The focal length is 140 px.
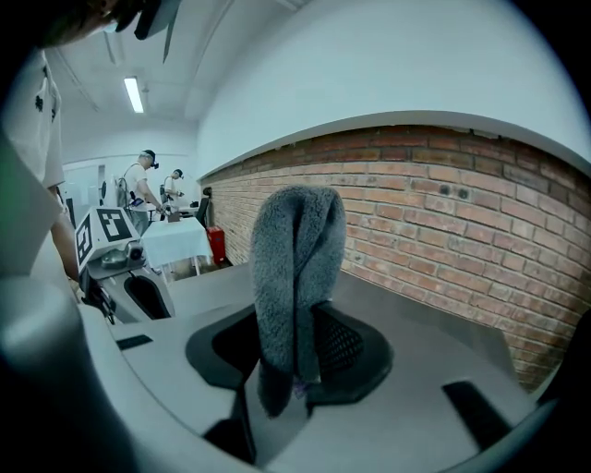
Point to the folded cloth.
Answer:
[293, 268]

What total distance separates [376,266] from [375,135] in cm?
58.9

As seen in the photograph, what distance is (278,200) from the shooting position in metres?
0.07

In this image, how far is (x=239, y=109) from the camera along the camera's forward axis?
1072 mm

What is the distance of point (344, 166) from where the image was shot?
61.9 centimetres

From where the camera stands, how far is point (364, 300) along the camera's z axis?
1.597 ft

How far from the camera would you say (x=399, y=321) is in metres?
0.37

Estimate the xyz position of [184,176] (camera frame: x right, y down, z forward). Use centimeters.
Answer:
(-287.4, -150.8, 288.8)

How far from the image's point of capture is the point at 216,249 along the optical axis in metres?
2.05

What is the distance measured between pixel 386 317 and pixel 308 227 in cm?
52.7

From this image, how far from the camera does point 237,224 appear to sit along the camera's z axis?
1.63 meters

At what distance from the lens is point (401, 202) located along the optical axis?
472 millimetres

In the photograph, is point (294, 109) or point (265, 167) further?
point (265, 167)

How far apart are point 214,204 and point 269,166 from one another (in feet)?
6.05

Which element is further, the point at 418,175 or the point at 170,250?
the point at 170,250

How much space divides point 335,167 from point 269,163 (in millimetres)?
613

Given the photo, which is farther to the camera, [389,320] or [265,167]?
[265,167]

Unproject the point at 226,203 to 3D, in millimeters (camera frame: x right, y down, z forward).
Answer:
(-982, -450, 1849)
